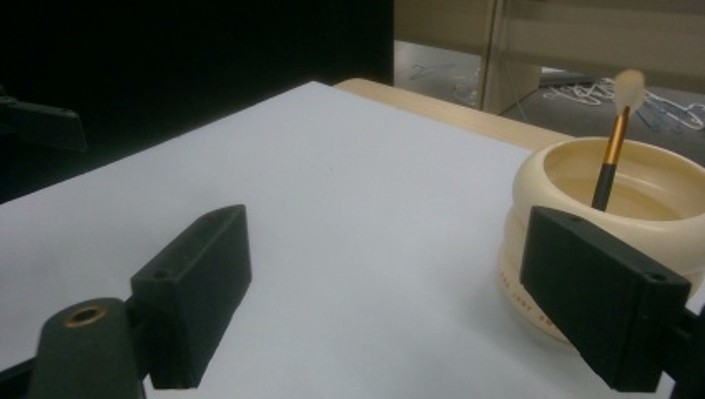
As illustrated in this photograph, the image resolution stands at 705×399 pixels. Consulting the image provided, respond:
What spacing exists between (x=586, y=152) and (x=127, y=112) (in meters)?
0.814

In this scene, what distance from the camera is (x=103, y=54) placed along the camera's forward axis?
0.682 meters

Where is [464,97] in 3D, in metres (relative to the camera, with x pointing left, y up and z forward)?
(-0.645, 0.583, 2.061)

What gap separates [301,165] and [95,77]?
53.9 cm

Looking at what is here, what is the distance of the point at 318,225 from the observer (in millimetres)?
336

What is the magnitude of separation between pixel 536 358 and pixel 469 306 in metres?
0.050

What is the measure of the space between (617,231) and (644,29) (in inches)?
58.75

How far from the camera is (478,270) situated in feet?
0.911

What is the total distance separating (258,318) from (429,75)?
2.374 meters

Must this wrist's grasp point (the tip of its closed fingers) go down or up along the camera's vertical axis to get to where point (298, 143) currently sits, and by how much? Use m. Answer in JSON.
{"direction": "up", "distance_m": 0.077}

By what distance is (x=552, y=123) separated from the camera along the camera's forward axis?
1.747m

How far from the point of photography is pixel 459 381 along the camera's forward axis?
0.214 metres

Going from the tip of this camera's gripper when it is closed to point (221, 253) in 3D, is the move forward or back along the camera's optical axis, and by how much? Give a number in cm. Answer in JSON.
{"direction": "back", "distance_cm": 3.4}

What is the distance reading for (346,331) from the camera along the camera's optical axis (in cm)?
24.7

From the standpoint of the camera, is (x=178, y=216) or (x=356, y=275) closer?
(x=356, y=275)

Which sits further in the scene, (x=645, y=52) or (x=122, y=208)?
(x=645, y=52)

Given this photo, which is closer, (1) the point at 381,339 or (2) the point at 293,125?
(1) the point at 381,339

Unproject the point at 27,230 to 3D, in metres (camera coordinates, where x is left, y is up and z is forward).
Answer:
(0.334, -0.032, 0.369)

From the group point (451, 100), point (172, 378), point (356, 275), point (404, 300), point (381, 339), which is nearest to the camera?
point (172, 378)

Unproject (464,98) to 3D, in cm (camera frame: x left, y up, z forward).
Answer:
(-64.0, 57.0, 204.6)

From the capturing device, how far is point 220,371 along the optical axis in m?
0.232

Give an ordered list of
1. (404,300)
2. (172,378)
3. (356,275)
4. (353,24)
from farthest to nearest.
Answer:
(353,24) > (356,275) > (404,300) > (172,378)

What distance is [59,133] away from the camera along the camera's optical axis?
0.744 ft

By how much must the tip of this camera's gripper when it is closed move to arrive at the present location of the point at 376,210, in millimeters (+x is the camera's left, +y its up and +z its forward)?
(-15, -4, 233)

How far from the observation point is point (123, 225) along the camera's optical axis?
362 mm

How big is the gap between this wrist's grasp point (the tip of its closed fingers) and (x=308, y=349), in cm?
16.1

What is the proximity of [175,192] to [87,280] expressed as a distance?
125mm
